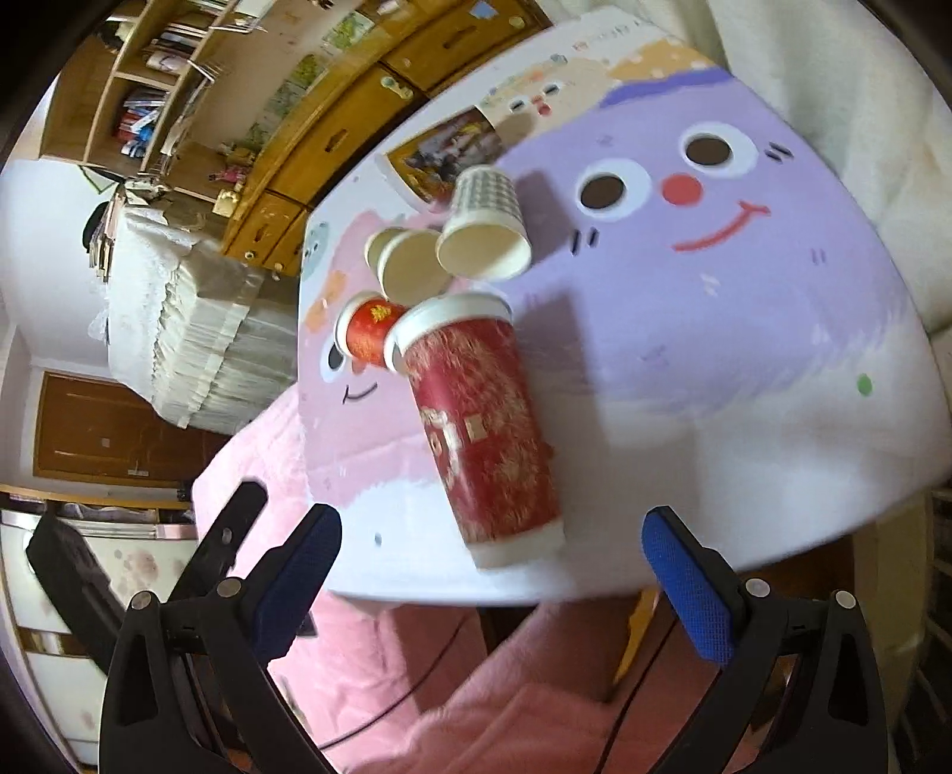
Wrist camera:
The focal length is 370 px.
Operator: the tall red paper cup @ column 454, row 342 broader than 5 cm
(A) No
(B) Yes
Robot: (B)
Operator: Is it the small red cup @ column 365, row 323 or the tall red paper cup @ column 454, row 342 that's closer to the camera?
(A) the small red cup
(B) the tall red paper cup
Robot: (B)
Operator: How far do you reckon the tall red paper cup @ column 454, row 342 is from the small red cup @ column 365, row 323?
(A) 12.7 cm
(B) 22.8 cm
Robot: (A)
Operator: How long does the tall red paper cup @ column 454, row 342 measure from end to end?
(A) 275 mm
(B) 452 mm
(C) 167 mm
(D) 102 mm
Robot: (C)
